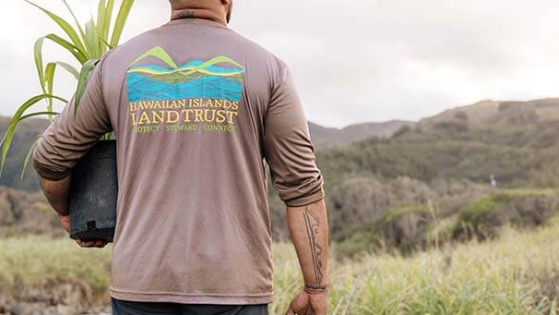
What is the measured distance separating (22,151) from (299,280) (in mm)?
23829

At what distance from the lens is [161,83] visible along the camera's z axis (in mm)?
2687

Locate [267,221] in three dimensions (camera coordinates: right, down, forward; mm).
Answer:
(-46, 238, 2822)

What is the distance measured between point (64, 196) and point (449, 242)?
9.95 m

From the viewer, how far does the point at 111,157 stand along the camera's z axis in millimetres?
3039

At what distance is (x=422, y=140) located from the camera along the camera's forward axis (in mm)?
44003

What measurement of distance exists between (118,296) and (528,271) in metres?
5.06

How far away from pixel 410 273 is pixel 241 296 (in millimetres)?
3988

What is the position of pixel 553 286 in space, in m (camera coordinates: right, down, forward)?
(2.26, 1.07, 6.15)

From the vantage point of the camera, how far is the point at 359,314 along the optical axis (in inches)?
214

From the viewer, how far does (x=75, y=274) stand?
11.1m

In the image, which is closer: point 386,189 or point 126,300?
point 126,300

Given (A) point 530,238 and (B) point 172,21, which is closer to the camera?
(B) point 172,21

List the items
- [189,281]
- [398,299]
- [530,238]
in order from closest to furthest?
[189,281] → [398,299] → [530,238]

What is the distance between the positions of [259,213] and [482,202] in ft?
51.5

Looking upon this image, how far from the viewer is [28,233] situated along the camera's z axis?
1776cm

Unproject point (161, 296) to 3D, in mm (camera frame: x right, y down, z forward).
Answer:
(-408, 480, 2648)

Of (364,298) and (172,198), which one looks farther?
(364,298)

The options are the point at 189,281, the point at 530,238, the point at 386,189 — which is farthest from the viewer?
the point at 386,189

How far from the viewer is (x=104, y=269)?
11651 millimetres

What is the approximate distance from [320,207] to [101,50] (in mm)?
1476

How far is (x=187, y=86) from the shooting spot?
8.77 feet

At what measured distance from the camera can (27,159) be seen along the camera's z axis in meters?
3.58
